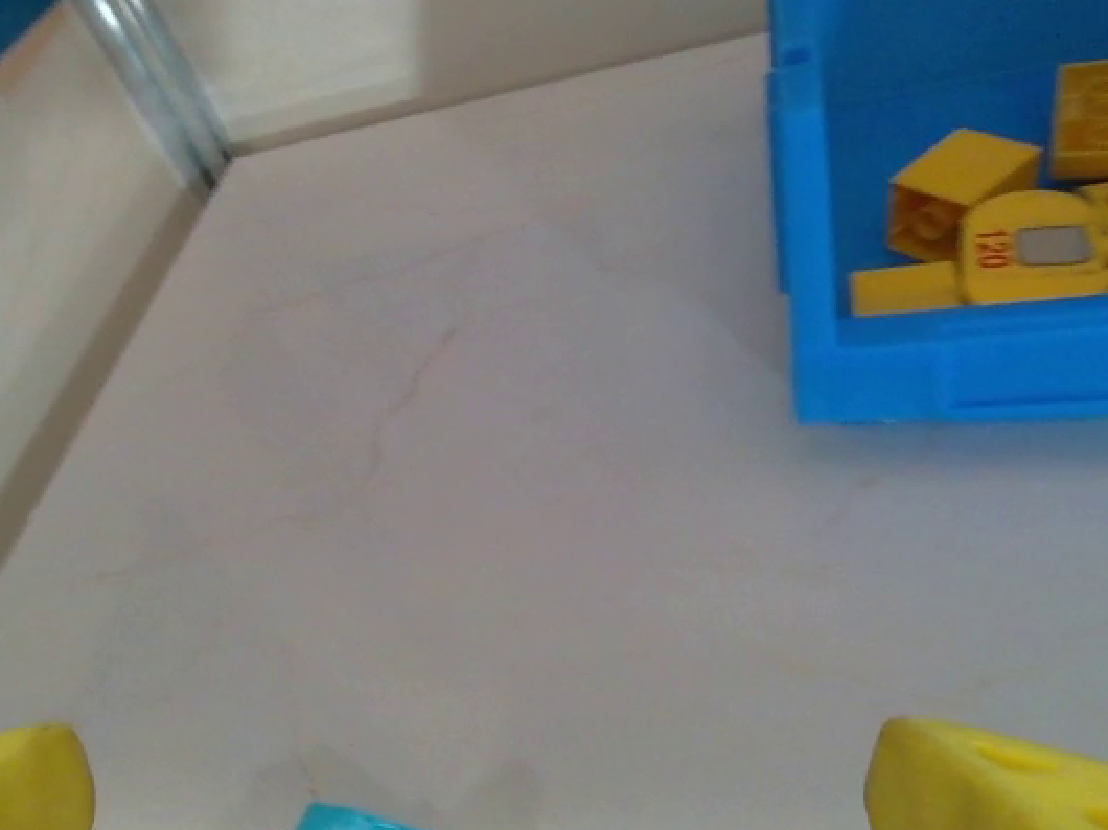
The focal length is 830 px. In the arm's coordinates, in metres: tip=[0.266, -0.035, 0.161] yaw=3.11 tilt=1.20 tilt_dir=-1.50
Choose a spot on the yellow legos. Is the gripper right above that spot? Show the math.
Yellow legos: at (1006, 220)
Going straight down, the gripper lands: below the picture
Error right in the picture ≈ 0.159 m
Error up in the picture ≈ 0.205 m
Picture right, in the arm's axes = (cos(yaw), sin(yaw)) = (cos(3.11), sin(3.11)) = (-1.000, 0.032)
Picture up, in the arm's axes = (-sin(yaw), cos(yaw)) = (-0.032, -1.000)
Move = error right · picture right + error up · picture up = 0.159 · (-1.000, 0.032) + 0.205 · (-0.032, -1.000) = (-0.166, -0.200) m
Goal = tip + move = (0.266, -0.035) + (-0.166, -0.200) = (0.100, -0.235) m
Length of the move = √((-0.166)² + (-0.200)²) = 0.260 m
Lined up (within 0.02 m)? 0.260 ≥ 0.02, so no
